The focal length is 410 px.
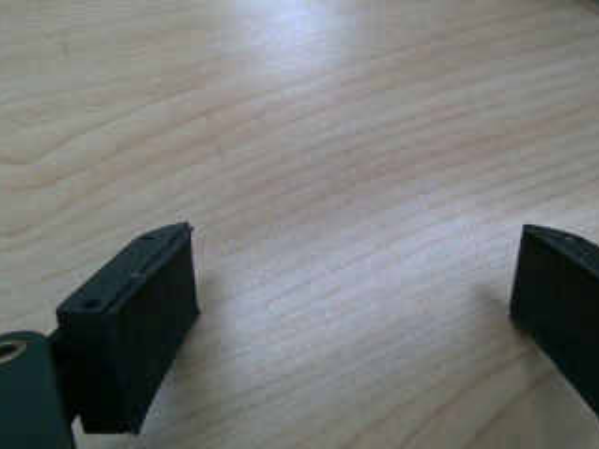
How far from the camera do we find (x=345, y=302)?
0.103m

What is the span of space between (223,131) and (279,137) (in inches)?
0.71

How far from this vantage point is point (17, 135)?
0.133 m

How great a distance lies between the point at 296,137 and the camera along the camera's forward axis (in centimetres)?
12.8

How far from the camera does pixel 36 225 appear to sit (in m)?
0.117

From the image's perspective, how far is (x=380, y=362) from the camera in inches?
3.78

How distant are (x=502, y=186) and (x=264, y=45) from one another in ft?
0.315

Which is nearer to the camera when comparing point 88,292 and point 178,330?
point 88,292

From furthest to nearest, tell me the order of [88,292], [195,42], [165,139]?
1. [195,42]
2. [165,139]
3. [88,292]

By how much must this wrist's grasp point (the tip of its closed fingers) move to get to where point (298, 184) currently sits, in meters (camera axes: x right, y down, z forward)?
(-0.015, -0.019, 0.007)

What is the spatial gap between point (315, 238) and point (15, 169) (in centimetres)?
9.4

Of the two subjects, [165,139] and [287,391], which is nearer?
[287,391]

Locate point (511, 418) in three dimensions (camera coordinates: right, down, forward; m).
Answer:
(0.048, 0.044, 0.089)

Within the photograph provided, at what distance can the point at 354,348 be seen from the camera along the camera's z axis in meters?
0.098

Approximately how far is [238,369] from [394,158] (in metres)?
0.075

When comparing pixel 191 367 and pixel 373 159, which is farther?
pixel 373 159

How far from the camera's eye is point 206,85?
0.140 m

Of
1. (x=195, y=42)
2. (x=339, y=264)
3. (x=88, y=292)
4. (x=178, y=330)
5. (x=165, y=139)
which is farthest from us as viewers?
(x=195, y=42)

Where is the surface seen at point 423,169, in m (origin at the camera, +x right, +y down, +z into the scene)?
(0.038, -0.017, 0.121)

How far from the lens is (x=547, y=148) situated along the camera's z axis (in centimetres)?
12.3

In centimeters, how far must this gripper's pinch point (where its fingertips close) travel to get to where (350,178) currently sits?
2.2

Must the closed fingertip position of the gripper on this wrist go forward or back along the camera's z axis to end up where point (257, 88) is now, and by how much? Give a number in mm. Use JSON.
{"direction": "forward", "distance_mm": 26}

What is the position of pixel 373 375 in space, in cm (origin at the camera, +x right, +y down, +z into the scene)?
(1.7, 3.5, 9.5)

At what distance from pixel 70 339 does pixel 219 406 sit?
4.5 centimetres

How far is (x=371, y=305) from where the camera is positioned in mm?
103

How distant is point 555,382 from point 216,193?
100mm

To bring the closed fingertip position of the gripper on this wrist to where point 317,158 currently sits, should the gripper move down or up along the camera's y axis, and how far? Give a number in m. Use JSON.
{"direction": "up", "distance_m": 0.028}
